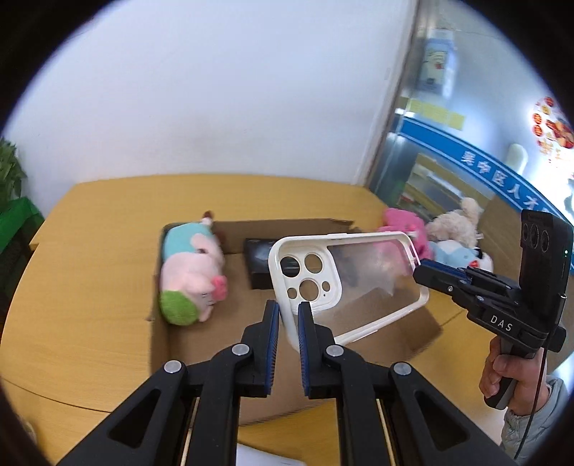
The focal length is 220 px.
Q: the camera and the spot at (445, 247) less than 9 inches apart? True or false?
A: False
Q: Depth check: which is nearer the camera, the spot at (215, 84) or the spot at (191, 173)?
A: spot at (215, 84)
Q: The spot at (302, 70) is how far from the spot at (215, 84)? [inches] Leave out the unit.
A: 12.6
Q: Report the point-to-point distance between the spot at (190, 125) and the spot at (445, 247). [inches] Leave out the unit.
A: 36.5
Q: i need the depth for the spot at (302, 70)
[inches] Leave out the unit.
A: 24.2
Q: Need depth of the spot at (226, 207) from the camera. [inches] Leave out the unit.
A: 24.1
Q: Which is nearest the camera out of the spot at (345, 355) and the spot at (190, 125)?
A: spot at (345, 355)
